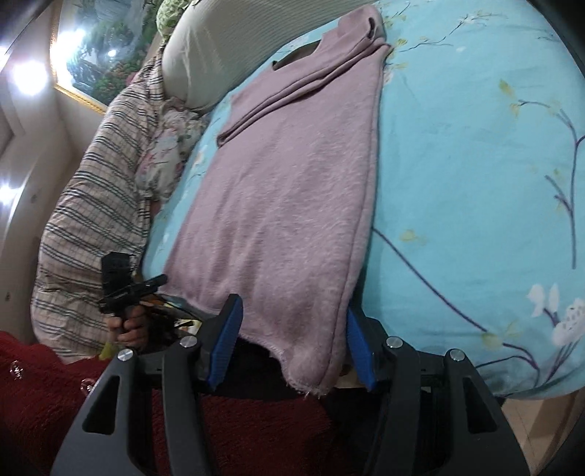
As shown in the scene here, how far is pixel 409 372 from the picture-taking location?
6.1 cm

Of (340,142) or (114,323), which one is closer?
(340,142)

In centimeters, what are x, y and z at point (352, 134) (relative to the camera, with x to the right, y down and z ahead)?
(5.5, -9.7, 18.1)

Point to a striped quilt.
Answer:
[91, 227]

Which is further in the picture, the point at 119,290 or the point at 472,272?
the point at 119,290

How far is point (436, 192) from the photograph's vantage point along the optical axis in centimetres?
11.9

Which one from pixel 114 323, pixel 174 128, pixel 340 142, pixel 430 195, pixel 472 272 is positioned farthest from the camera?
pixel 174 128

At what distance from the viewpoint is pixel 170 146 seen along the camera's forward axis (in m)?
0.719

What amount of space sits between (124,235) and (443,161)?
34.98 inches

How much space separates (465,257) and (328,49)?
1.421ft

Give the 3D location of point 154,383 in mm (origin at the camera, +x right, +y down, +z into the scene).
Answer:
(-53, 54, 63)

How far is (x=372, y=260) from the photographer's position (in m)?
0.135

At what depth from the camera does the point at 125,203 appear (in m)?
0.656

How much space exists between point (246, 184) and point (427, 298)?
0.256 m

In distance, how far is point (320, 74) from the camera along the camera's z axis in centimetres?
28.6

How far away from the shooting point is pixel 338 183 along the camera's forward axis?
6.69 inches

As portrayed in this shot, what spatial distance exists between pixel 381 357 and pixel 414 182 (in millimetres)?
113

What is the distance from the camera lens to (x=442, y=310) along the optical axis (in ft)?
0.308
